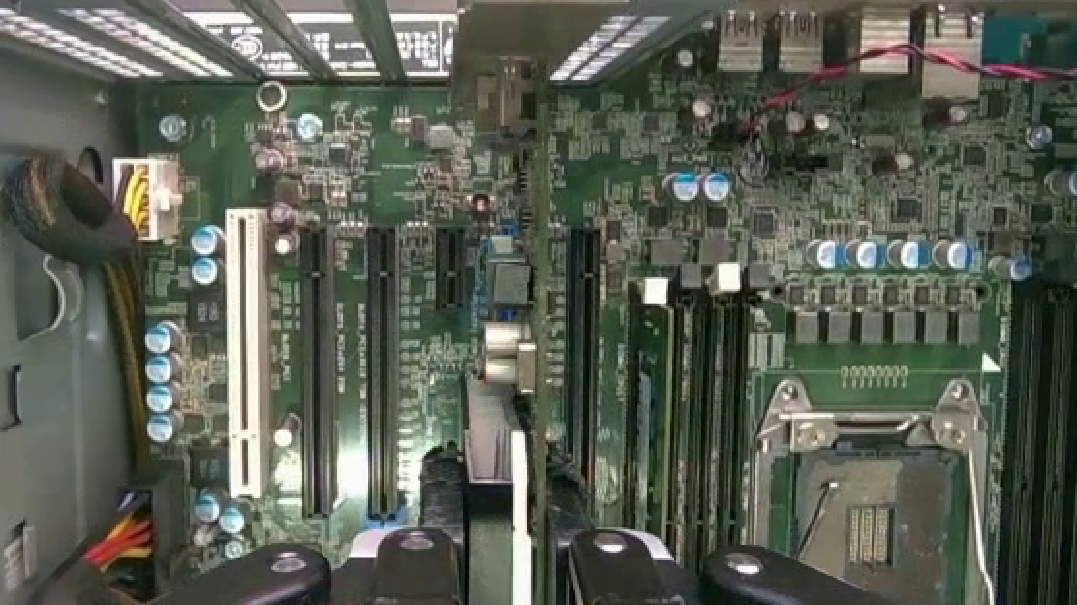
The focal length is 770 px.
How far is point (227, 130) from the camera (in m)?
0.23
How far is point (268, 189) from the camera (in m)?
0.23
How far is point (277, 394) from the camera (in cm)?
23.7
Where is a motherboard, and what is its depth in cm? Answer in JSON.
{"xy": [756, 282], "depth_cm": 22.0}
